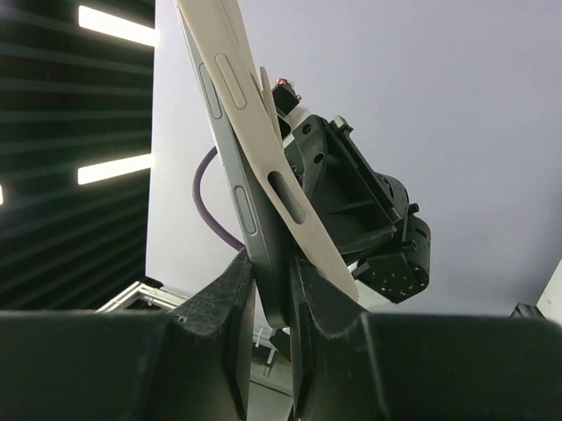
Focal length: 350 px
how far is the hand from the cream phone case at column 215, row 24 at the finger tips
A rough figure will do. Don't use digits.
nine centimetres
